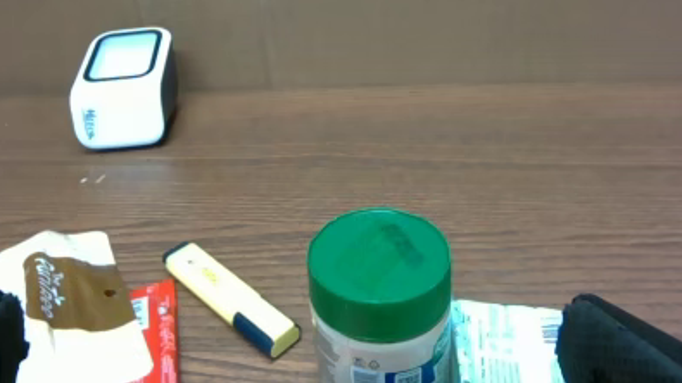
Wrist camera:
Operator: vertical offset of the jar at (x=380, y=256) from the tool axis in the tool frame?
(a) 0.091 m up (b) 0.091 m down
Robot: b
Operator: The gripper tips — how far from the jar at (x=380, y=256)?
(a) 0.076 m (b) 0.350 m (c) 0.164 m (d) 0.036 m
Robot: c
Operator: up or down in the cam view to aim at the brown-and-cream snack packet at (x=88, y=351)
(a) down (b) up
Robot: a
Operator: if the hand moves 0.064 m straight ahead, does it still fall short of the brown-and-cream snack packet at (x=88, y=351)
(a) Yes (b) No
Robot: a
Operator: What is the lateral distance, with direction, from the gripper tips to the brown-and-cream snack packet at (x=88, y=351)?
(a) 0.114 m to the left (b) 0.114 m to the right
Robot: a
